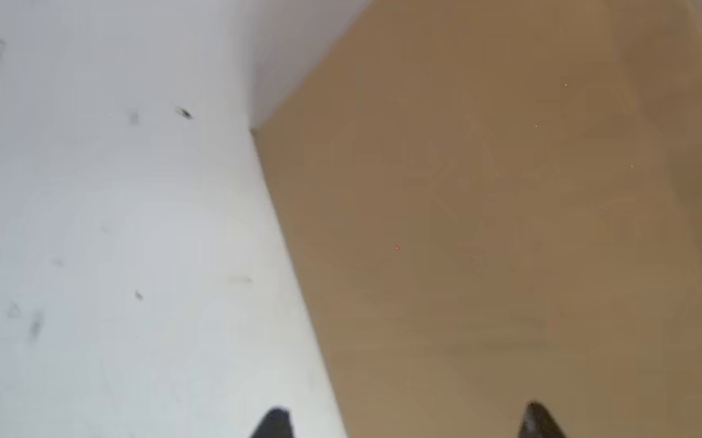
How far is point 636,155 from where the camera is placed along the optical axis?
12.8cm

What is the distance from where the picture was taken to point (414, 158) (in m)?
0.194

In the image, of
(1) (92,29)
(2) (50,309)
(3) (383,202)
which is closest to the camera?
(3) (383,202)

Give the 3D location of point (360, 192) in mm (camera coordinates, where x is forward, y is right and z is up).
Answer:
(227, 5, 12)

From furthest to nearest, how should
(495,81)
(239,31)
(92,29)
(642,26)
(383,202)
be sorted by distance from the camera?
(239,31) > (92,29) > (383,202) > (495,81) > (642,26)

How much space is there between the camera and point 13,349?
24.6cm

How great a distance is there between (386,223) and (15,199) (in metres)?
0.165

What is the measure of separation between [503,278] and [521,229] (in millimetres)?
18

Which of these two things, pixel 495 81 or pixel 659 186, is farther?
pixel 495 81

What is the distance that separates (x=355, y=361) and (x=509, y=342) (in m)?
0.106

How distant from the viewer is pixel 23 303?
0.250 m

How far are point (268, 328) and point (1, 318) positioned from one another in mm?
112

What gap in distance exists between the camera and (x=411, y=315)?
21.9 cm

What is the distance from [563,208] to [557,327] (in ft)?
0.112

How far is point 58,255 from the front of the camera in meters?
0.258

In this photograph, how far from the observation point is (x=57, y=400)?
0.250 metres

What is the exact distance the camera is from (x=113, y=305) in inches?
10.37

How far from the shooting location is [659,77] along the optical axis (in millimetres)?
119

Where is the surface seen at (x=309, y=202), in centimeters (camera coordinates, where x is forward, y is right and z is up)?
(26.6, -1.9, 0.9)

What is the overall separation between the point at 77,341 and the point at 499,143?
0.653ft

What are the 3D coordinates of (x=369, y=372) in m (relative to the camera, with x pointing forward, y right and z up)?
(0.261, 0.010, -0.063)

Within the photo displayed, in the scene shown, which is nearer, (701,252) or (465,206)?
(701,252)

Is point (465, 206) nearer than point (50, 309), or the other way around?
point (465, 206)
